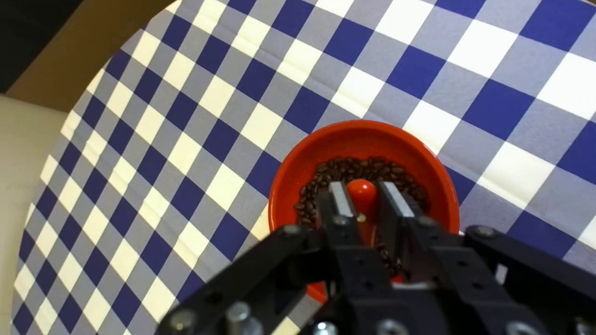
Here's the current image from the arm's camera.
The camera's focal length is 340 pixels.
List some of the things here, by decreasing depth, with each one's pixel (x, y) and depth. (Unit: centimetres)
1. blue white checkered tablecloth: [160, 175]; 46.0 cm
2. red bowl: [359, 139]; 32.4 cm

